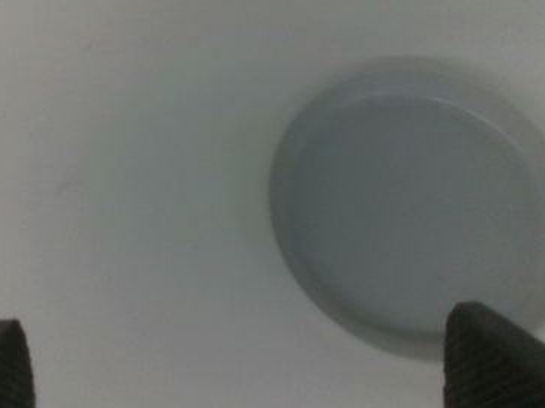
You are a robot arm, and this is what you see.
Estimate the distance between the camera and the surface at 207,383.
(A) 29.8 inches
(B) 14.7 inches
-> (B)
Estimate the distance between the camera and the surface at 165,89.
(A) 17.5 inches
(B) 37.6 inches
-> (A)
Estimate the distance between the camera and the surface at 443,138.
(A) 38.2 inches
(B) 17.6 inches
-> (B)
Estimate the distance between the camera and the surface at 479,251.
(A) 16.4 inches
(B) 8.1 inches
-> (A)
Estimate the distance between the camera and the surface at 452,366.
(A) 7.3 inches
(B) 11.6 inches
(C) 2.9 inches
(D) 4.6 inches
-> (D)
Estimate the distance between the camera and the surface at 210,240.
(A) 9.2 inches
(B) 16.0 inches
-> (B)
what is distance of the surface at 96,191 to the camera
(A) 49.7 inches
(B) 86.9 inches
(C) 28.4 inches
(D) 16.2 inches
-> (D)
